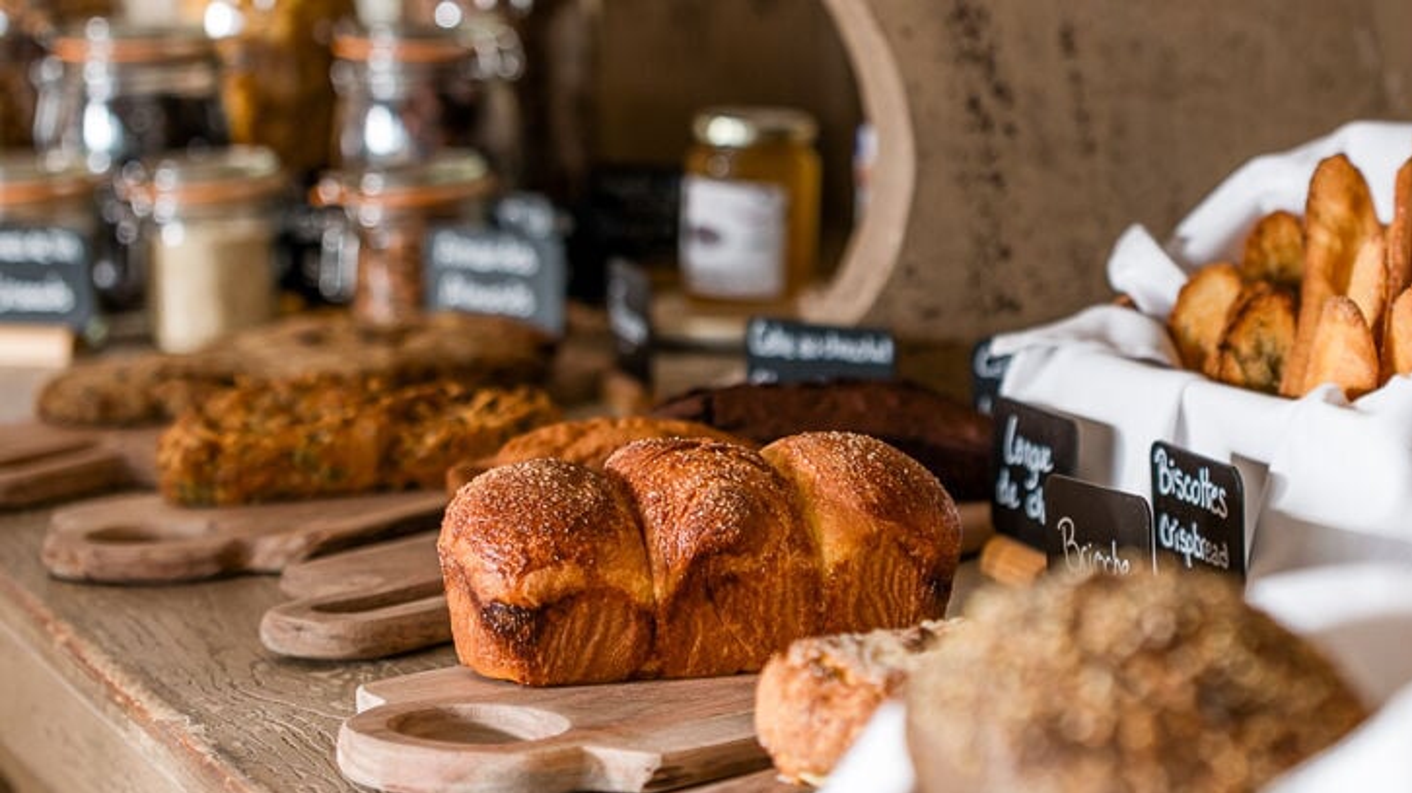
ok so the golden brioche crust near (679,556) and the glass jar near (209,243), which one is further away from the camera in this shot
the glass jar
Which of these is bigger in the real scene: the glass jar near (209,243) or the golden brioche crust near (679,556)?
the golden brioche crust
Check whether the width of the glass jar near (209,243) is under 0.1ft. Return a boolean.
false
